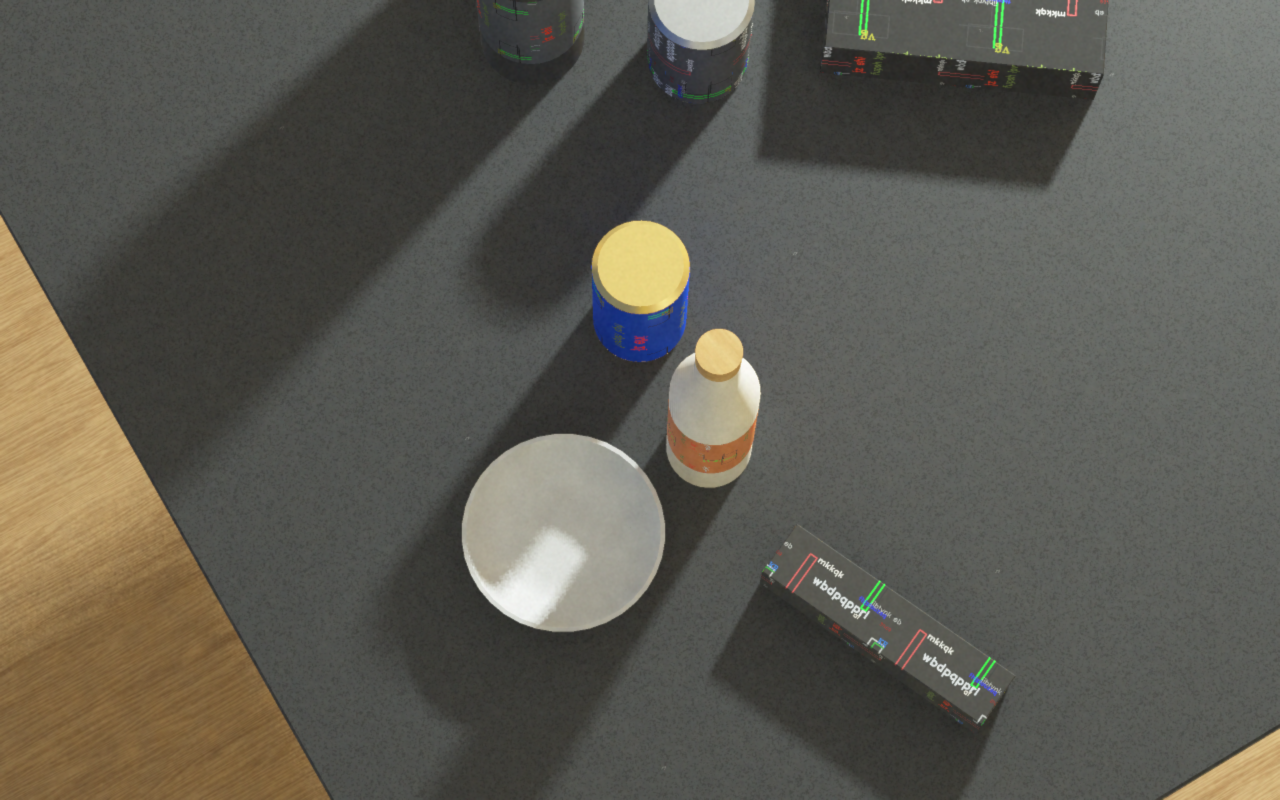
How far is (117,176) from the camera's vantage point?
218.4 centimetres

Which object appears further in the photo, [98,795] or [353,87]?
[98,795]

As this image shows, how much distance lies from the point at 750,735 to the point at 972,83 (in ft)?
1.65

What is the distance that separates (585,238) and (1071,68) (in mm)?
366

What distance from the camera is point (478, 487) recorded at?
2.09 m

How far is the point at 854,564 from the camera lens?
2.07m

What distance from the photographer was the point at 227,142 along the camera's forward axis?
219.1 centimetres

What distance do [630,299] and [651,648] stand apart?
0.808 ft

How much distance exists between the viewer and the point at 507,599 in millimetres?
2082

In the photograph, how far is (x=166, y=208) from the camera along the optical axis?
7.144 feet

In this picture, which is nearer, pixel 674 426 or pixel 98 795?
pixel 674 426

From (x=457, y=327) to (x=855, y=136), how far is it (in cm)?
32.0

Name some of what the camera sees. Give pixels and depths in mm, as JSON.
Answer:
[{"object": "box", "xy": [886, 628], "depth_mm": 2060}, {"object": "bowl", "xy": [563, 532], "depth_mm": 2110}]

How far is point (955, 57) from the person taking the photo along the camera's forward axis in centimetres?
216.0

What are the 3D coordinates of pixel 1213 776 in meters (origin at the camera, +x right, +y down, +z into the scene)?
(0.566, 0.371, 2.994)

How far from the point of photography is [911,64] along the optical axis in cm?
217.5

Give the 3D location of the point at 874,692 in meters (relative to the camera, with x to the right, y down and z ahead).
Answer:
(0.161, 0.201, 2.085)
